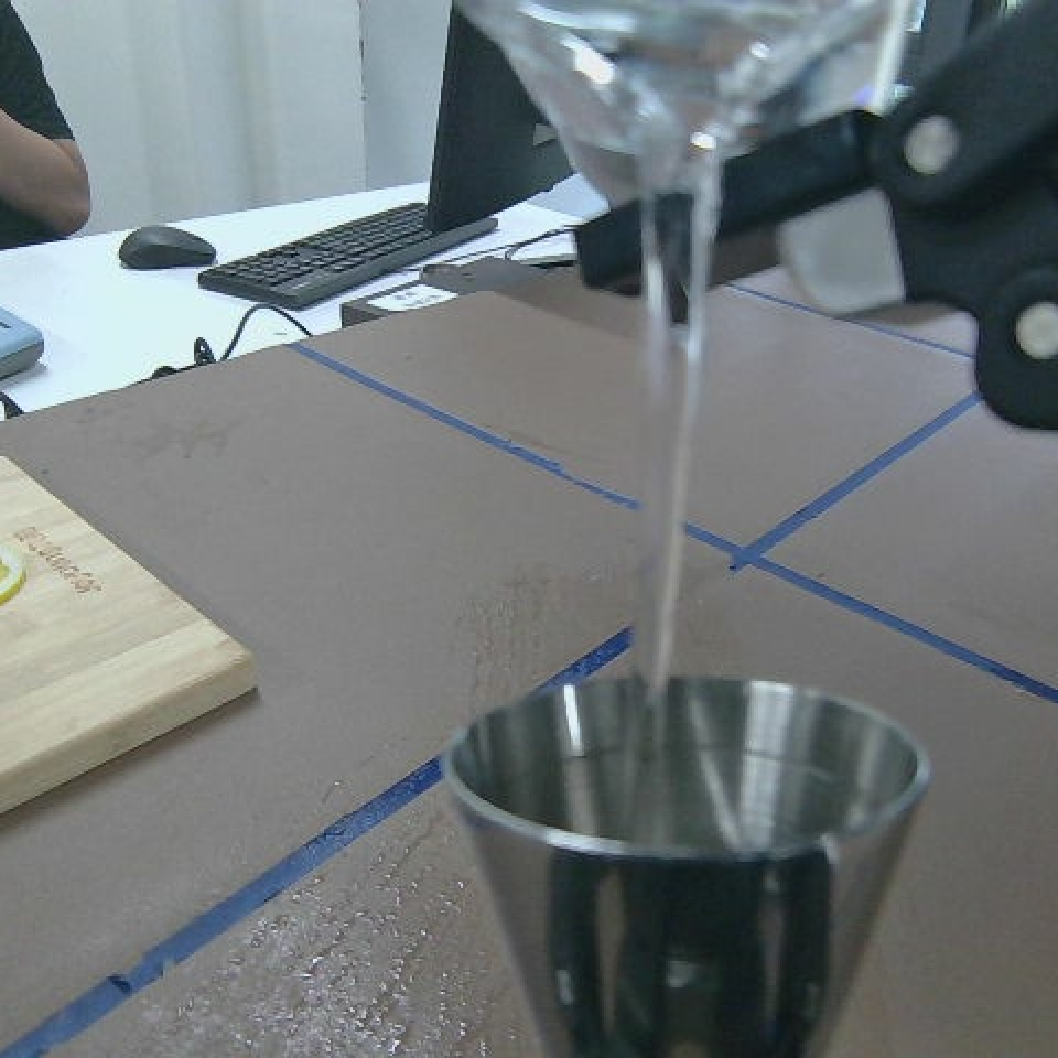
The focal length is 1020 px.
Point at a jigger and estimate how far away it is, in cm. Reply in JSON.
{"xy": [686, 891], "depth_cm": 9.0}
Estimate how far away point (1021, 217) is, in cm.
10.3
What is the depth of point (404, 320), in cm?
80.9
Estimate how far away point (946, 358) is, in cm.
82.3
